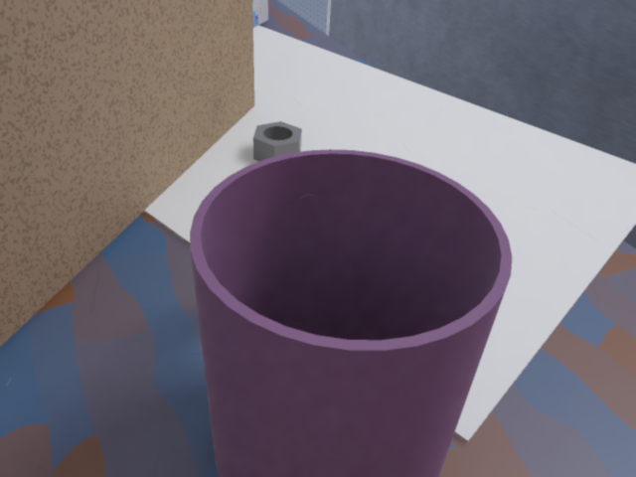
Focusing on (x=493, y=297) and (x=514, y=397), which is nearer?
(x=493, y=297)

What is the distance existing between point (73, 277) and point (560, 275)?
0.263 m

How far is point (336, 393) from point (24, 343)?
18.5cm

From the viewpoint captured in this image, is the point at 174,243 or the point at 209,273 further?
the point at 174,243

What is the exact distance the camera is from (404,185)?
0.639 feet

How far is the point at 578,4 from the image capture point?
27.93 inches

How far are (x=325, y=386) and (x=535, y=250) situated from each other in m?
0.232

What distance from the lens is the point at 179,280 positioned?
295 millimetres

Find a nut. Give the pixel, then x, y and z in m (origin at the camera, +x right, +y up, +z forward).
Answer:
(276, 147), at (-0.028, 0.061, 0.375)

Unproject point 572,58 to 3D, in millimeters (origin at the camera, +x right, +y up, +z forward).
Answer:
(336, 238, 736)

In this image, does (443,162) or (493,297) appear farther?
(443,162)

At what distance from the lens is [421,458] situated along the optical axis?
0.166 meters

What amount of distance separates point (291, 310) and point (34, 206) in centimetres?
12.5

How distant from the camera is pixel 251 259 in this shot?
0.205 metres

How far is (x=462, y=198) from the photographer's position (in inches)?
7.04

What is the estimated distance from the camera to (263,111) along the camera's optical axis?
452mm

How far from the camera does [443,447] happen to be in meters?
0.176

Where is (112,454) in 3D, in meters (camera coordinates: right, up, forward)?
(-0.080, -0.084, 0.216)
